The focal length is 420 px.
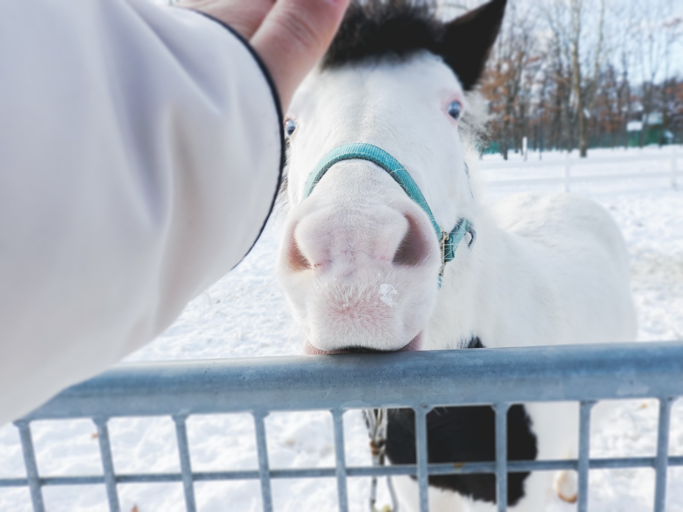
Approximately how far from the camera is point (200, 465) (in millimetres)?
2766

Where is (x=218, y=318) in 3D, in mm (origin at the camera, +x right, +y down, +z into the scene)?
(-597, 305, 2091)

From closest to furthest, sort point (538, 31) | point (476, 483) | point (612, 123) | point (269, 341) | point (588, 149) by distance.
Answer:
1. point (476, 483)
2. point (269, 341)
3. point (538, 31)
4. point (588, 149)
5. point (612, 123)

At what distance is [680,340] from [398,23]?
1380 millimetres

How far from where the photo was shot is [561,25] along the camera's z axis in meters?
17.2

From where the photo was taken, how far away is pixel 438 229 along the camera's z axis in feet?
4.03

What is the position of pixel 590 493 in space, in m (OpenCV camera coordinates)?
(1.55, 1.48, 2.59)

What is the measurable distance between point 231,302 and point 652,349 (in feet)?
4.17

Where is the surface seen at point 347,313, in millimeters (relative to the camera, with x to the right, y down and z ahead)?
(13, 118, 869)

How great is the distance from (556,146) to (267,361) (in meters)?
32.3

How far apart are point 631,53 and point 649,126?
6.68 metres

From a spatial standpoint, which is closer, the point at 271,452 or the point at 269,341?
the point at 269,341

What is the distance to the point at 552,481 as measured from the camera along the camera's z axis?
2.67 m

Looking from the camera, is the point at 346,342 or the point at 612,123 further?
the point at 612,123

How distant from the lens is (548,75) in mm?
22445

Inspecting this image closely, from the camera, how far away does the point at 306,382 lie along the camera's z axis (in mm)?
847

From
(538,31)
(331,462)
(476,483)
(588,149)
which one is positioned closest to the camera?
(476,483)

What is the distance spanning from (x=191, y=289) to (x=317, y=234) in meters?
0.37

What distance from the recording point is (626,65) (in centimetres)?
3387

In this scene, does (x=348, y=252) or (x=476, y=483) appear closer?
(x=348, y=252)

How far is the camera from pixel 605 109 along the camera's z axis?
121 ft

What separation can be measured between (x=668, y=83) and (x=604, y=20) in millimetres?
25670

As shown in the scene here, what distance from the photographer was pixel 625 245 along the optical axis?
12.4 ft
